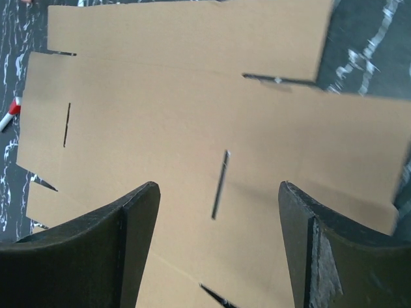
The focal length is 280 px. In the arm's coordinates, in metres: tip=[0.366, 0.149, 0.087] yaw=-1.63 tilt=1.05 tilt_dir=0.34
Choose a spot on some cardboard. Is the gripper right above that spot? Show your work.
Cardboard: at (183, 106)
Spot straight below the gripper: (274, 182)
Gap right in the image ~ -0.088 m
Gap up in the image ~ 0.068 m
Image right, in the arm's axes = (cos(yaw), sin(yaw)) = (cos(-1.63), sin(-1.63)) = (-0.059, -0.998)
Image up, in the arm's axes = (-sin(yaw), cos(yaw)) = (0.998, -0.059)
Move = gap right * image right + gap up * image up = -0.088 * (-0.059, -0.998) + 0.068 * (0.998, -0.059) = (0.073, 0.084) m
New position = tip + move = (0.366, 0.149) + (0.073, 0.084) = (0.439, 0.233) m
Length of the move = sqrt(0.073**2 + 0.084**2) = 0.111 m
Lined up (within 0.02 m)? 0.111 >= 0.02, so no
